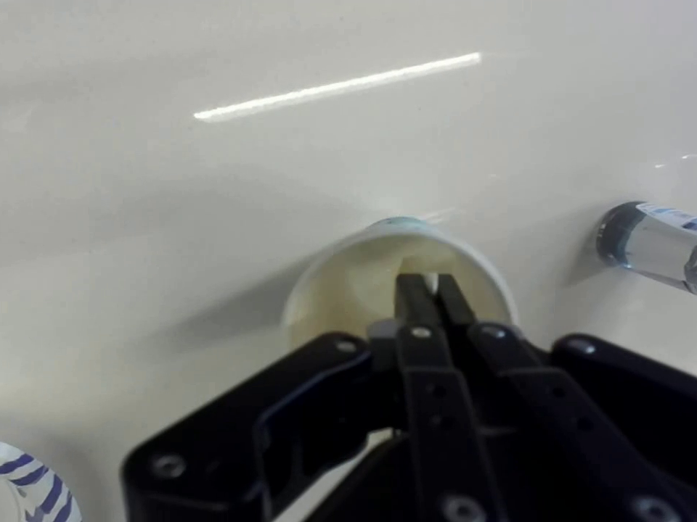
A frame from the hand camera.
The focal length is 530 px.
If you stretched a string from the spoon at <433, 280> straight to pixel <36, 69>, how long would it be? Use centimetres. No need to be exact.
18 centimetres.
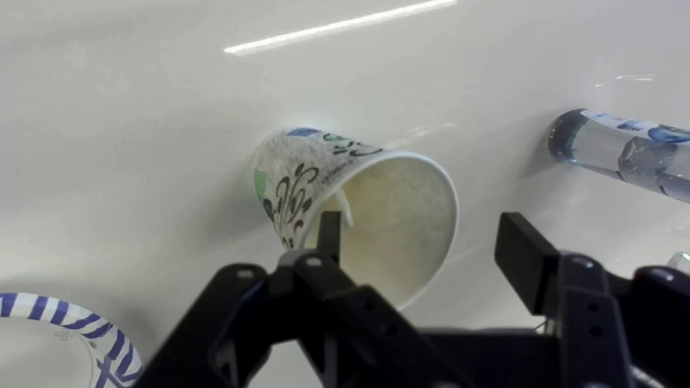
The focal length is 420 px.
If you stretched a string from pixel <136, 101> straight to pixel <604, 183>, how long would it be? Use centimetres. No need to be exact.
48 centimetres.
